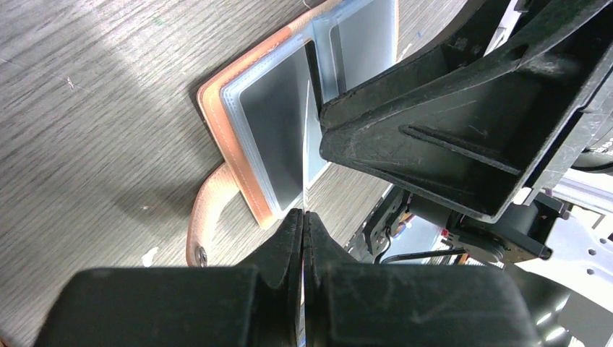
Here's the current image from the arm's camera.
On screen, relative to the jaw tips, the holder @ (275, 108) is higher.
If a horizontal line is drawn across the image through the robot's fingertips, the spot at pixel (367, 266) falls below it.
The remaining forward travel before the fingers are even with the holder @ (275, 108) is 0.04 m.
